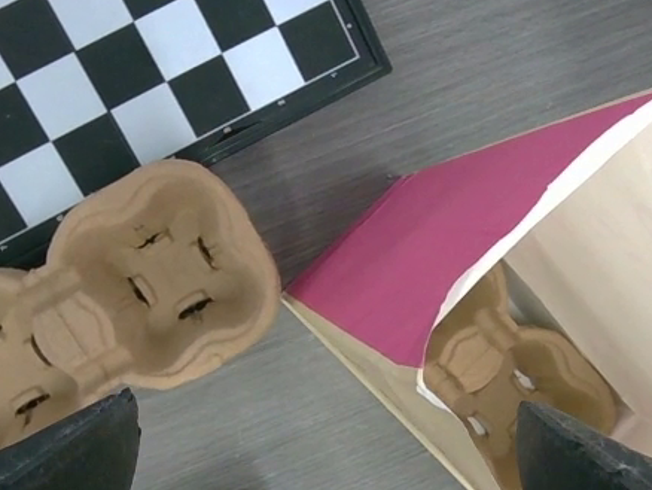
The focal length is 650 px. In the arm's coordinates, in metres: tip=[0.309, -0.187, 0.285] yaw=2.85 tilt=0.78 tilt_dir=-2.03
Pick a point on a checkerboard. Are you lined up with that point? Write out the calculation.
Checkerboard: at (48, 93)
Going straight down, the gripper lands at: (268, 327)
Error right in the image ≈ -0.118 m
Error up in the image ≈ 0.128 m
Image right, in the arm's axes = (cos(yaw), sin(yaw)) = (cos(2.85), sin(2.85)) = (-0.958, 0.287)
Image up, in the arm's axes = (-sin(yaw), cos(yaw)) = (-0.287, -0.958)
Move = error right · image right + error up · image up = -0.118 · (-0.958, 0.287) + 0.128 · (-0.287, -0.958) = (0.076, -0.156) m
Goal = tip + move = (0.309, -0.187) + (0.076, -0.156) = (0.385, -0.343) m
Distance to move = √(0.076² + (-0.156)²) = 0.174 m
Lined up (within 0.02 m)? 0.174 ≥ 0.02, so no
